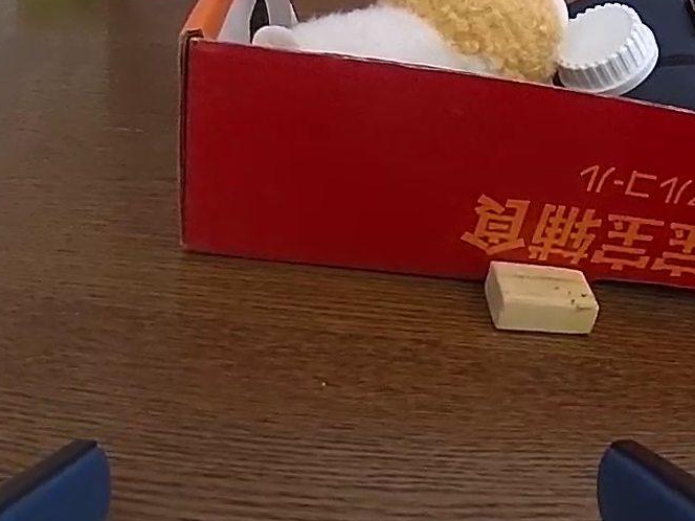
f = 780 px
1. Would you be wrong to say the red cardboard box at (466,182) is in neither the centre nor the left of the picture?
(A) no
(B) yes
(A) no
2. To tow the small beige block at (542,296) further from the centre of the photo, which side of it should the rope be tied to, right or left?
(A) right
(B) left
(A) right
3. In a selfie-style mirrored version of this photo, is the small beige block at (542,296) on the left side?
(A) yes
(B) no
(A) yes
